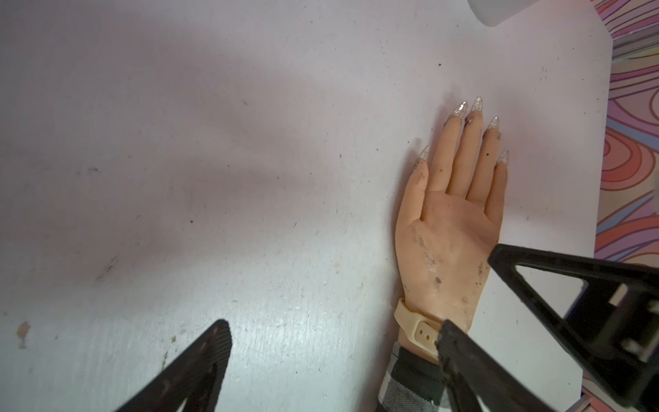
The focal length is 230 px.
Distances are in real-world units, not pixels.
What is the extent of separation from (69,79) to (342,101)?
0.466 feet

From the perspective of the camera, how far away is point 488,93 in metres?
0.263

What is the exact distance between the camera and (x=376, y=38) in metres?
0.181

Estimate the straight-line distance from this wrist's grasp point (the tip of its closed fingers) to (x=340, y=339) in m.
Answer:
0.097

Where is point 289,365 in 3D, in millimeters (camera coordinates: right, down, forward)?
(-27, 105, 159)

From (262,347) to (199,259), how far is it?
6.8 centimetres

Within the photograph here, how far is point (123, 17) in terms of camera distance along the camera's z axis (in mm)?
108

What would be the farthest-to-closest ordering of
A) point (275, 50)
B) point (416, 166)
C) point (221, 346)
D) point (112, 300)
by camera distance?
point (416, 166), point (275, 50), point (112, 300), point (221, 346)

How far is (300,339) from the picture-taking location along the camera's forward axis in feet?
0.530

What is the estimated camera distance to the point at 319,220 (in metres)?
0.164

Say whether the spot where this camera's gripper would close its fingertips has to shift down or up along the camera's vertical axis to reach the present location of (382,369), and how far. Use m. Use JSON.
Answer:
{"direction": "down", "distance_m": 0.086}

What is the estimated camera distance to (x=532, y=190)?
1.077 feet

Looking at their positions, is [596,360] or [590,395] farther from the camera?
[590,395]

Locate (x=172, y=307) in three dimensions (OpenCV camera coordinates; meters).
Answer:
(-0.084, 0.053, 0.124)

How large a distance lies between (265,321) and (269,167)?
0.093 m

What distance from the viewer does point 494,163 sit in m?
0.217

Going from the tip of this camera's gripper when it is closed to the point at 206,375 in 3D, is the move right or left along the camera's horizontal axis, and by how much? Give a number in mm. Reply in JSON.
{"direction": "left", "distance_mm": 43}

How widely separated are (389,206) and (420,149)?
61 mm

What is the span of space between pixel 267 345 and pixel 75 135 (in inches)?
5.68

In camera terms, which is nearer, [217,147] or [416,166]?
[217,147]

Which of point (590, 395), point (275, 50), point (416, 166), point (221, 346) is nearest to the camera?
point (221, 346)

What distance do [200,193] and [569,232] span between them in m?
0.571

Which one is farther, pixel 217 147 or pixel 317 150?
pixel 317 150

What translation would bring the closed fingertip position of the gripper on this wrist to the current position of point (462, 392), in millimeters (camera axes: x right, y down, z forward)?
(46, 12, -15)

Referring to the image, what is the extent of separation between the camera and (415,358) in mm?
178

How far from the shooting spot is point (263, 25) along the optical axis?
0.456 ft

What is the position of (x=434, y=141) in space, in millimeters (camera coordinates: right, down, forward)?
(100, -54, 219)
